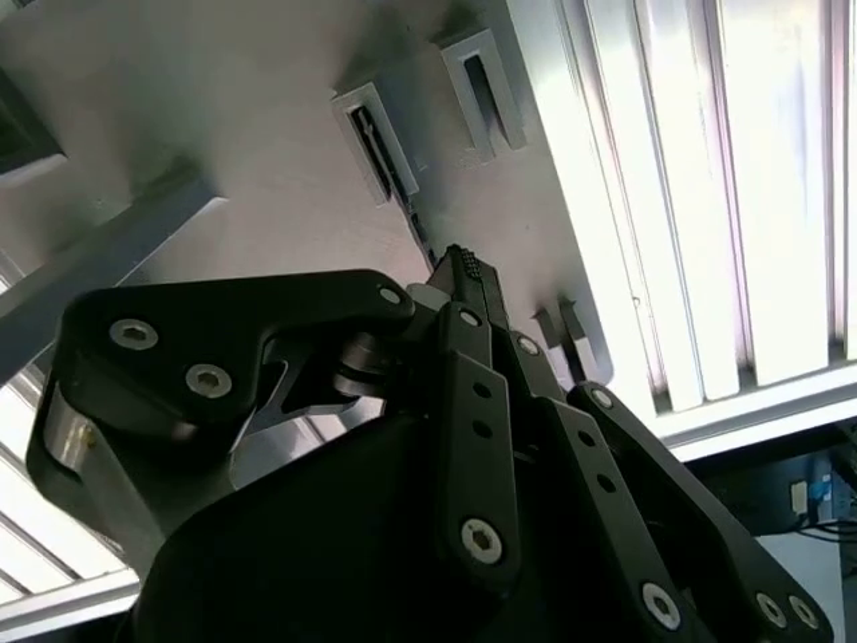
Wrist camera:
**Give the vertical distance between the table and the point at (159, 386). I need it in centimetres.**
13.4 centimeters

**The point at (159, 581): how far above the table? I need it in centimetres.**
15.8 centimeters

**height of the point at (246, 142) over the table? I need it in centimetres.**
0.0 centimeters

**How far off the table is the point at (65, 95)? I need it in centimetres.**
0.0 centimeters

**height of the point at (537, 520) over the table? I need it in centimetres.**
13.7 centimeters

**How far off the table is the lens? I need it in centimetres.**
19.1 centimeters

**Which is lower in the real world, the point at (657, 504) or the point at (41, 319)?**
the point at (41, 319)

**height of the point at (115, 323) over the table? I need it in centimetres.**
12.4 centimeters

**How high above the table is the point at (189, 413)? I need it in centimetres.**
13.7 centimeters

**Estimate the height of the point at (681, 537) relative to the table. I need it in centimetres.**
13.2 centimeters

